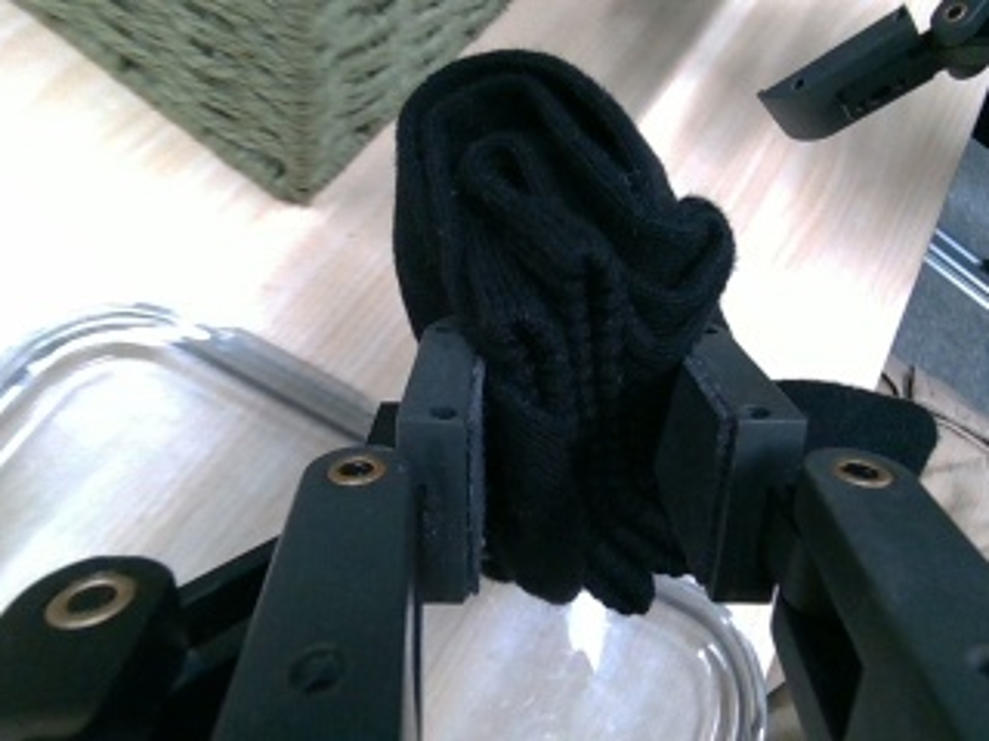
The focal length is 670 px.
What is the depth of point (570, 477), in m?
0.091
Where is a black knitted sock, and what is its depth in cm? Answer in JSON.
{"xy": [554, 248], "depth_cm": 8.6}
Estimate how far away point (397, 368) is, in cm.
18.0
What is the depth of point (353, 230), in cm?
19.1
